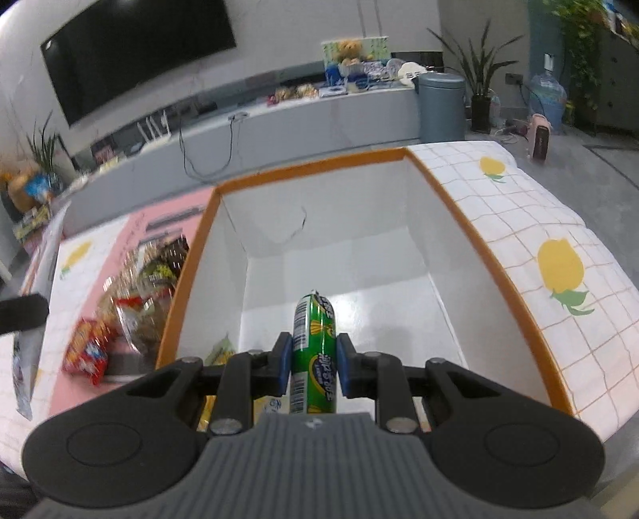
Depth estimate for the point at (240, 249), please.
I'd say 0.347 meters.
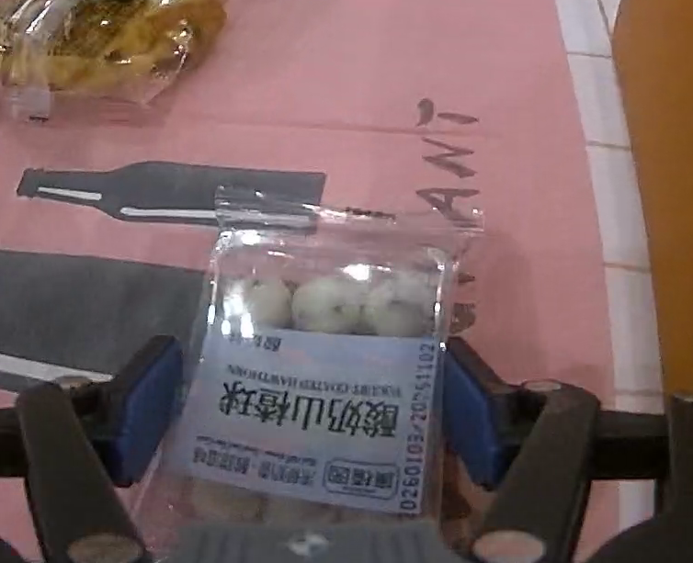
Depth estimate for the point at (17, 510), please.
I'd say 0.141 meters.
